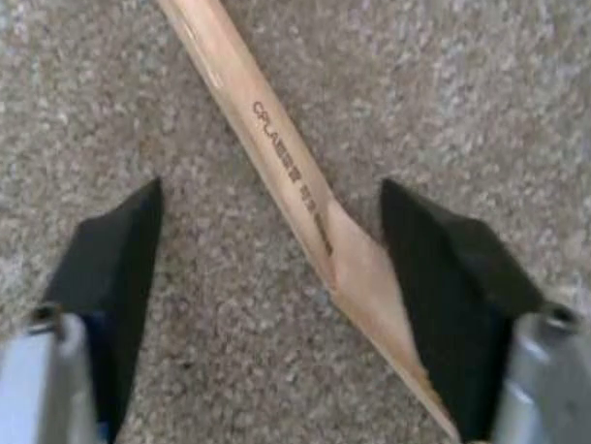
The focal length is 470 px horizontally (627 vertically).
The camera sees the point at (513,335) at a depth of 8.3cm.
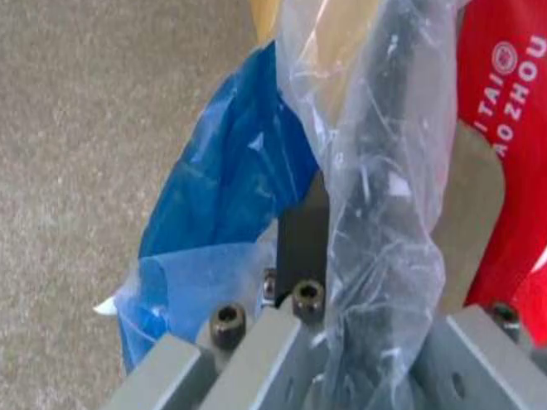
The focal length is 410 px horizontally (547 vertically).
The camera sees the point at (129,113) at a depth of 47.3cm.
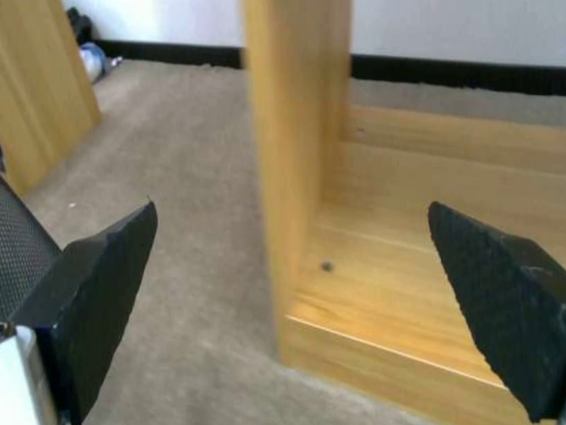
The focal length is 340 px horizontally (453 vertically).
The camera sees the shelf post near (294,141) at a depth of 33.8cm.
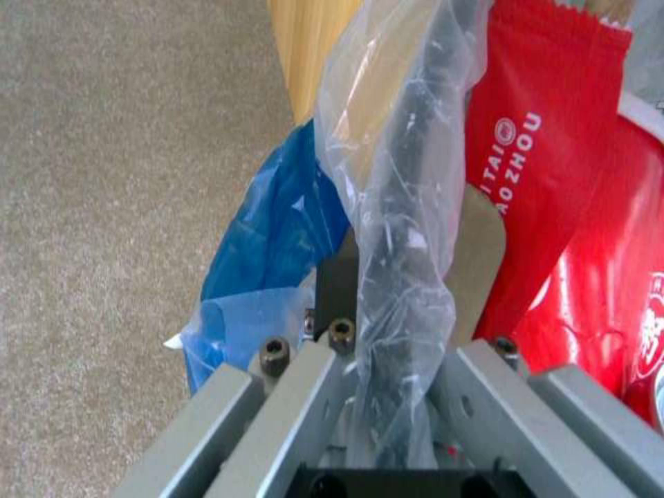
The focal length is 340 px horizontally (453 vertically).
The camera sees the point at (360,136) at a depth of 12.4cm.
